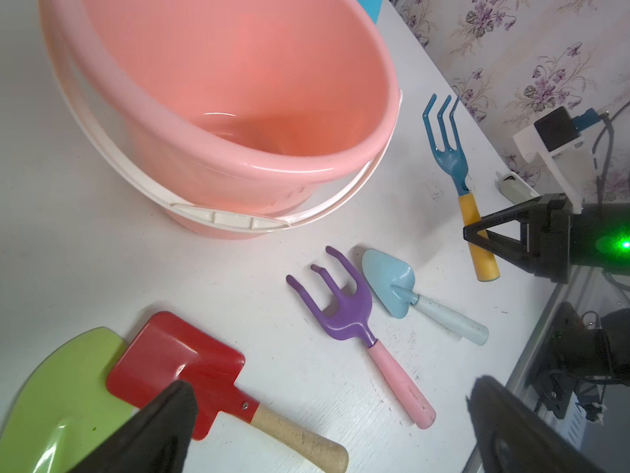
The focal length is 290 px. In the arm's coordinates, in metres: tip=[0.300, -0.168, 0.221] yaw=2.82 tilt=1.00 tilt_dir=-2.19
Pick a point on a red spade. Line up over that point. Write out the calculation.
Red spade: at (177, 365)
Spot straight below the gripper: (238, 386)
Error right in the picture ≈ -0.052 m
Error up in the picture ≈ 0.015 m
Picture right, in the arm's axes = (cos(yaw), sin(yaw)) = (cos(2.82), sin(2.82)) = (-0.949, 0.316)
Picture up, in the arm's axes = (-sin(yaw), cos(yaw)) = (-0.316, -0.949)
Move = error right · picture right + error up · picture up = -0.052 · (-0.949, 0.316) + 0.015 · (-0.316, -0.949) = (0.045, -0.031) m
New position = tip + move = (0.300, -0.168) + (0.045, -0.031) = (0.345, -0.199) m
Distance to move = √(0.045² + (-0.031)²) = 0.055 m
Lined up to begin with (within 0.02 m)? 0.055 ≥ 0.02, so no
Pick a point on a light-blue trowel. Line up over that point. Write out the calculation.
Light-blue trowel: at (392, 281)
Spot straight below the gripper: (238, 386)
Error right in the picture ≈ 0.177 m
Error up in the picture ≈ 0.114 m
Picture right, in the arm's axes = (cos(yaw), sin(yaw)) = (cos(2.82), sin(2.82)) = (-0.949, 0.316)
Picture up, in the arm's axes = (-sin(yaw), cos(yaw)) = (-0.316, -0.949)
Move = error right · picture right + error up · picture up = 0.177 · (-0.949, 0.316) + 0.114 · (-0.316, -0.949) = (-0.204, -0.052) m
New position = tip + move = (0.300, -0.168) + (-0.204, -0.052) = (0.096, -0.220) m
Distance to move = √((-0.204)² + (-0.052)²) = 0.211 m
Lined up to begin with (within 0.02 m)? 0.211 ≥ 0.02, so no
